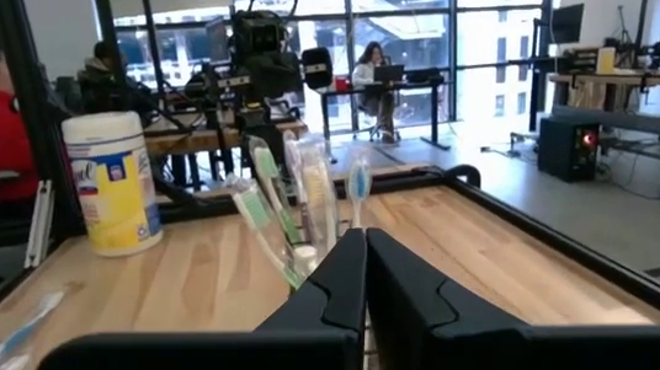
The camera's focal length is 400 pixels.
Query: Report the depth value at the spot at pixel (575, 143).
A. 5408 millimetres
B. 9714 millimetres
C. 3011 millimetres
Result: C
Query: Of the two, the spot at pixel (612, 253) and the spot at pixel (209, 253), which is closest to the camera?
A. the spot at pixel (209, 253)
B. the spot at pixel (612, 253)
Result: A
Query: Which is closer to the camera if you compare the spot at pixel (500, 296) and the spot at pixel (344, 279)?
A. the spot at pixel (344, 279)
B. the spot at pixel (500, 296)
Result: A
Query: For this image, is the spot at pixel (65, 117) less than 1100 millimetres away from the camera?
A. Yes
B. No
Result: A
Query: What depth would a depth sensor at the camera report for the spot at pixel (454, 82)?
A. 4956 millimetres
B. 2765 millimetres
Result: A
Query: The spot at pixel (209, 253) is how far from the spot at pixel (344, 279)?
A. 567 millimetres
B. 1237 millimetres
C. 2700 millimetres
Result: A
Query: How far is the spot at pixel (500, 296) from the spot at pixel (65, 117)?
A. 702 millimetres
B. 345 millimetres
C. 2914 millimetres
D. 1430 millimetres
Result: A
